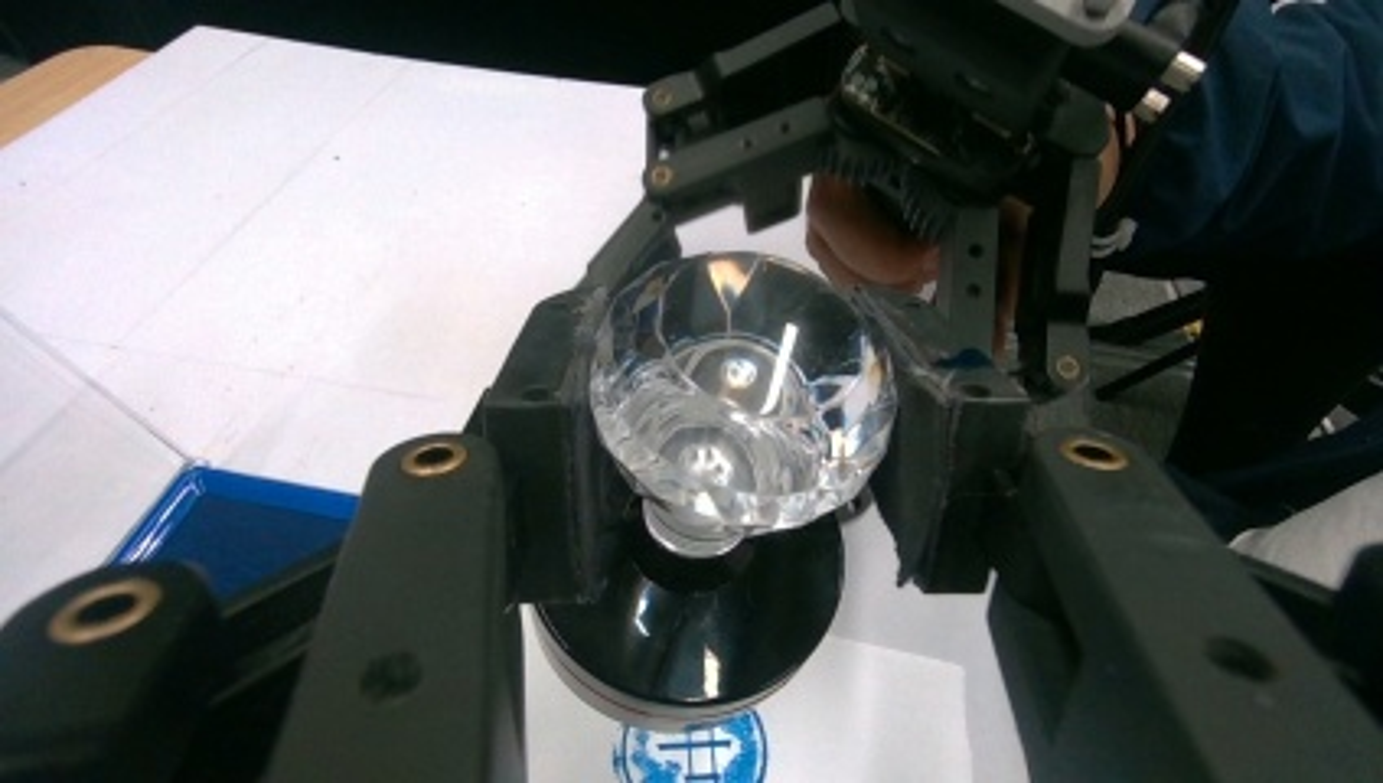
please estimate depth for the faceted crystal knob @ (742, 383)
3.9 in
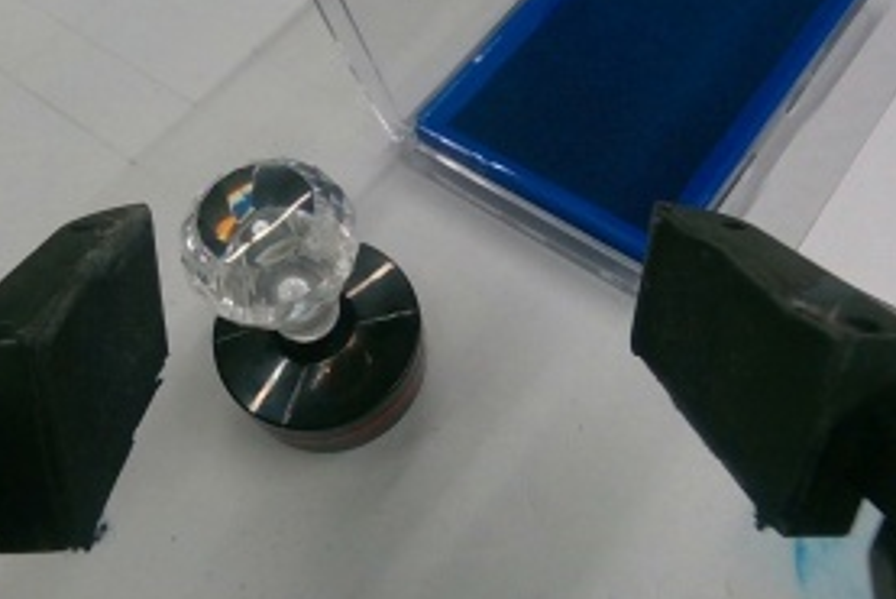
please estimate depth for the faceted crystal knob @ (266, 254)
5.1 in
